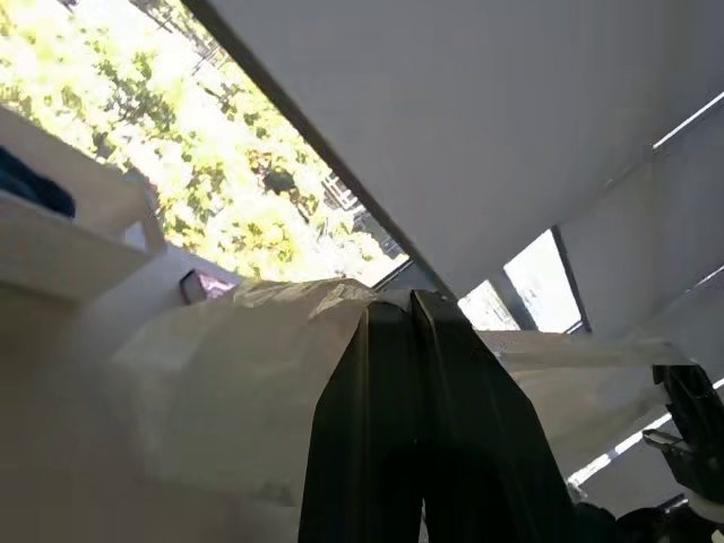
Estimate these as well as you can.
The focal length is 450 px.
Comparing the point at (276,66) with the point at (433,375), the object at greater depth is the point at (276,66).
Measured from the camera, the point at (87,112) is 86.6 cm away.
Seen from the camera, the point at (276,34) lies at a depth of 72.1 cm.
